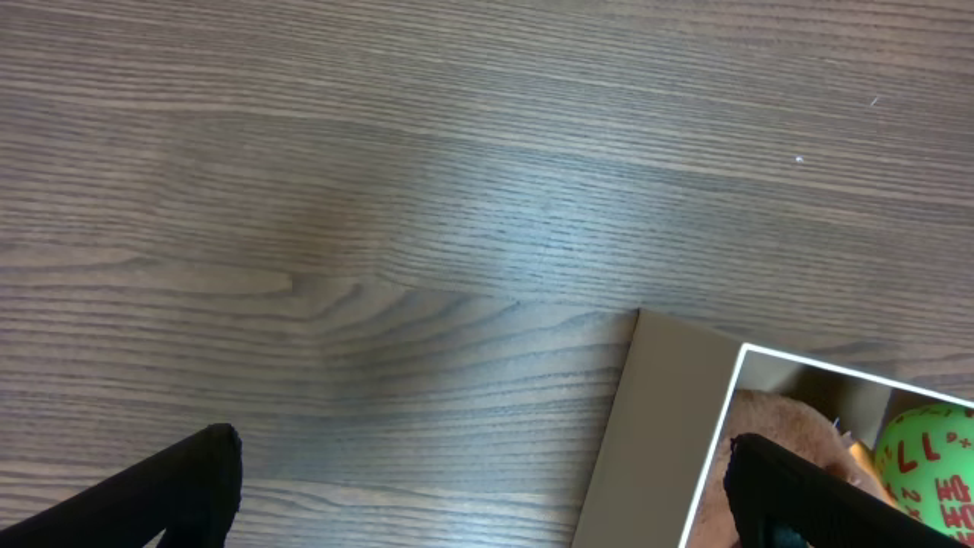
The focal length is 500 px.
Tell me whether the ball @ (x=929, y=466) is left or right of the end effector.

Right

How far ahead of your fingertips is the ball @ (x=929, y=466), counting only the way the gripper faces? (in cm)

About 9.1 centimetres

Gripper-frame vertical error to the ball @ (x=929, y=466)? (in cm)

Down: 10.3 centimetres

